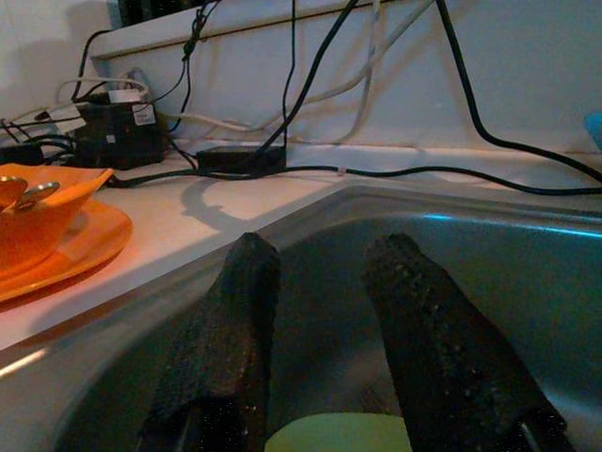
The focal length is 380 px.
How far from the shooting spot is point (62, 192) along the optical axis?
0.24 m

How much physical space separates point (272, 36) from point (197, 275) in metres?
0.36

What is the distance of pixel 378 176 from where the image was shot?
1.470 ft

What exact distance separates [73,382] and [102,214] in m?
0.22

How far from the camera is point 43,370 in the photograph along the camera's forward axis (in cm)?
17.5

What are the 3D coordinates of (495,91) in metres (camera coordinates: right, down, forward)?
(0.185, -0.125, 0.354)

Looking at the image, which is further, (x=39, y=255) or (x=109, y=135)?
(x=109, y=135)

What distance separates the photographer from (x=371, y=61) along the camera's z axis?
40.7 cm

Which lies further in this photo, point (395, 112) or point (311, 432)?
point (395, 112)

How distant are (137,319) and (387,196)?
0.857ft

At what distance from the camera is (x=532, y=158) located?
355mm

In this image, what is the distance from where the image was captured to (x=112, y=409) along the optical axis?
176 millimetres

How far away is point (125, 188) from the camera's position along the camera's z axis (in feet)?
1.67

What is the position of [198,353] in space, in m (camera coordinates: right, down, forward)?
(-0.016, 0.021, 0.061)

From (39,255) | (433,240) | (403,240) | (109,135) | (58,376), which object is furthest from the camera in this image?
(109,135)

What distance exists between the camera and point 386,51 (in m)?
0.40

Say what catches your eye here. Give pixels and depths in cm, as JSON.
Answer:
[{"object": "green plate", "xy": [339, 435], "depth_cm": 29.4}]

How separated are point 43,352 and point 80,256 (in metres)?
0.11
